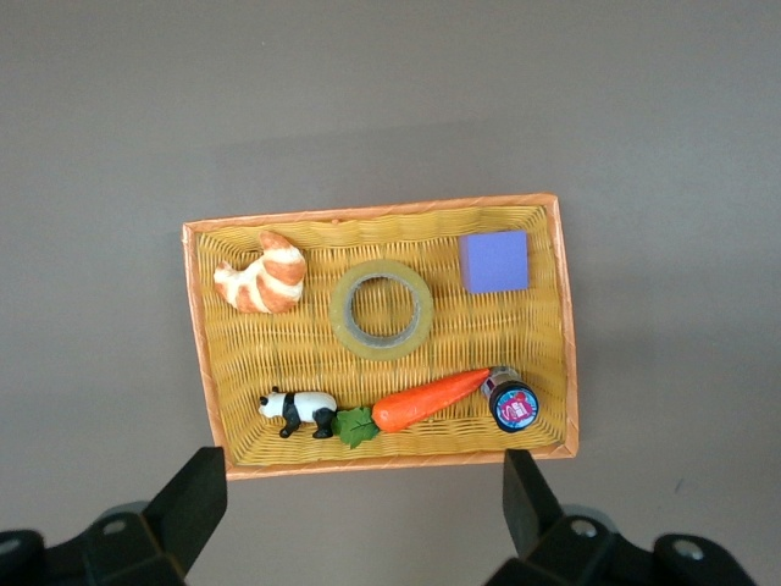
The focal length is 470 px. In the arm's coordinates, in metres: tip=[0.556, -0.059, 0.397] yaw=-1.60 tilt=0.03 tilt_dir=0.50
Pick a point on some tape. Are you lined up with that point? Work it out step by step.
Tape: pixel (370, 347)
Going straight down, the gripper lands at: (392, 330)
Offset right in the image: about -0.023 m
Offset up in the image: about -0.012 m
Image right, in the arm's axes = (cos(yaw), sin(yaw)) = (cos(-1.60), sin(-1.60)) = (-0.029, -1.000)
Image up, in the arm's axes = (-sin(yaw), cos(yaw)) = (1.000, -0.029)
Move = offset right * image right + offset up * image up = -0.023 * (-0.029, -1.000) + (-0.012) * (1.000, -0.029) = (-0.011, 0.023) m
New position = tip + move = (0.556, -0.059) + (-0.011, 0.023) = (0.545, -0.036) m
Distance to move = sqrt((-0.011)^2 + 0.023^2) = 0.025 m
Lined up (within 0.02 m)? 0.025 >= 0.02, so no
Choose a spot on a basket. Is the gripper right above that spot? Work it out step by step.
Basket: pixel (250, 353)
Going straight down, the gripper lands at: (392, 330)
Offset right in the image: about -0.168 m
Offset up in the image: about -0.023 m
Image right, in the arm's axes = (cos(yaw), sin(yaw)) = (cos(-1.60), sin(-1.60)) = (-0.029, -1.000)
Image up, in the arm's axes = (-sin(yaw), cos(yaw)) = (1.000, -0.029)
Move = offset right * image right + offset up * image up = -0.168 * (-0.029, -1.000) + (-0.023) * (1.000, -0.029) = (-0.018, 0.169) m
New position = tip + move = (0.556, -0.059) + (-0.018, 0.169) = (0.538, 0.110) m
Distance to move = sqrt((-0.018)^2 + 0.169^2) = 0.170 m
Lined up (within 0.02 m)? 0.170 >= 0.02, so no
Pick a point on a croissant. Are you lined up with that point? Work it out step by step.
Croissant: pixel (270, 286)
Going straight down, the gripper lands at: (392, 330)
Offset right in the image: about -0.129 m
Offset up in the image: about 0.058 m
Image right, in the arm's axes = (cos(yaw), sin(yaw)) = (cos(-1.60), sin(-1.60)) = (-0.029, -1.000)
Image up, in the arm's axes = (-sin(yaw), cos(yaw)) = (1.000, -0.029)
Move = offset right * image right + offset up * image up = -0.129 * (-0.029, -1.000) + 0.058 * (1.000, -0.029) = (0.062, 0.127) m
New position = tip + move = (0.556, -0.059) + (0.062, 0.127) = (0.618, 0.068) m
Distance to move = sqrt(0.062^2 + 0.127^2) = 0.141 m
Lined up (within 0.02 m)? 0.141 >= 0.02, so no
